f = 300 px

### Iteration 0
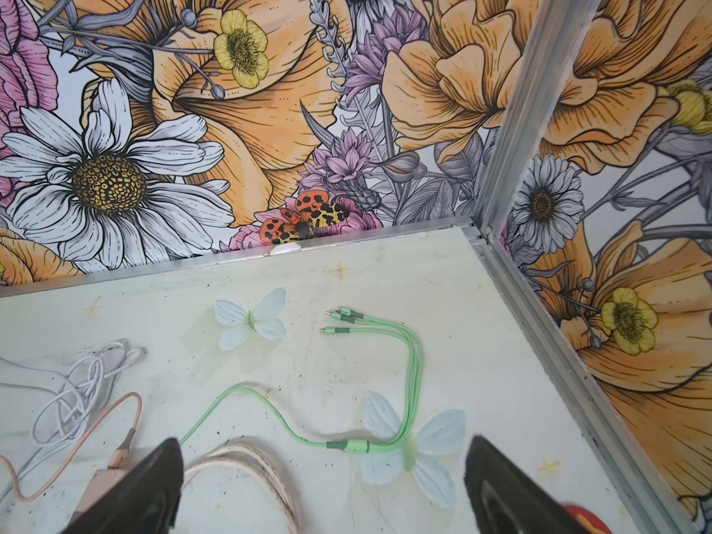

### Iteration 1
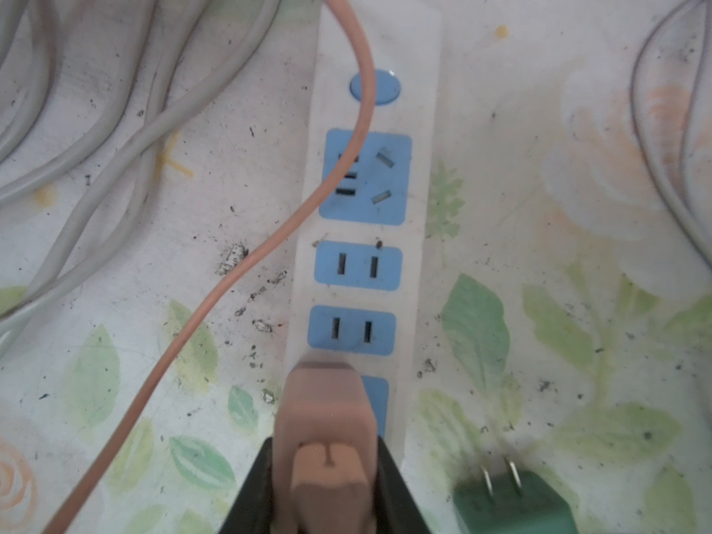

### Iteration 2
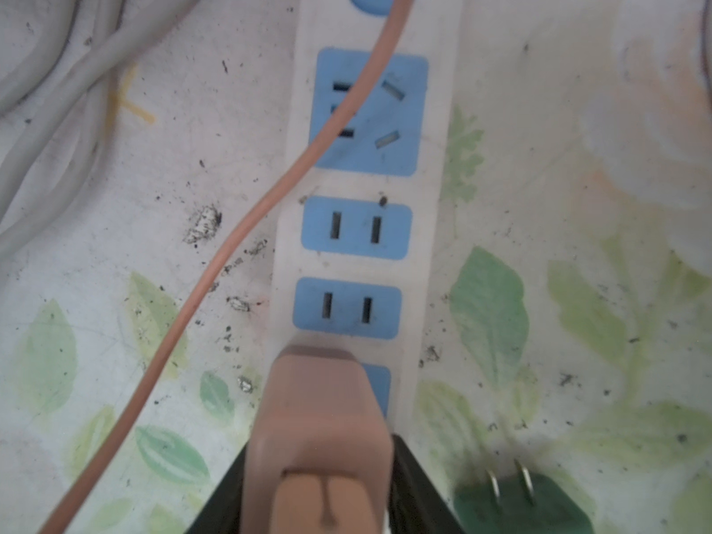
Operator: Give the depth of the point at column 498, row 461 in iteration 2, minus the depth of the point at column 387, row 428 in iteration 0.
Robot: -176 mm
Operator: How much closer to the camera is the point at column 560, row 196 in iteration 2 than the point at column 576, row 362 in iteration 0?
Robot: 273 mm
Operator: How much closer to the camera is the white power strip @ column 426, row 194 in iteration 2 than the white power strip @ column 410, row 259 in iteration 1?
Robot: 24 mm
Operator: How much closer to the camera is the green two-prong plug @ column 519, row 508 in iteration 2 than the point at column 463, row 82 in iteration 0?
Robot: 289 mm
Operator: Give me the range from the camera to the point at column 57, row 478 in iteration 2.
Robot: 115 mm
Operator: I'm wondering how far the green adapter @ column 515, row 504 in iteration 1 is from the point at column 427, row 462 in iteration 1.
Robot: 36 mm
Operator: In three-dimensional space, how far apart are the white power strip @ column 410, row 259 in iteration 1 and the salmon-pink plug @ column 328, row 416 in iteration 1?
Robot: 68 mm
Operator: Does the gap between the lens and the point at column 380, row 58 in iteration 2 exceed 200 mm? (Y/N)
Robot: N
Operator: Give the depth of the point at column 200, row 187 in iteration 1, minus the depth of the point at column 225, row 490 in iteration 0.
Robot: -121 mm
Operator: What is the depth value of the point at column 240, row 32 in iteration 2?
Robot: 120 mm
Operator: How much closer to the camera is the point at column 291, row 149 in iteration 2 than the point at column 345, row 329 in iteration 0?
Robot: 283 mm
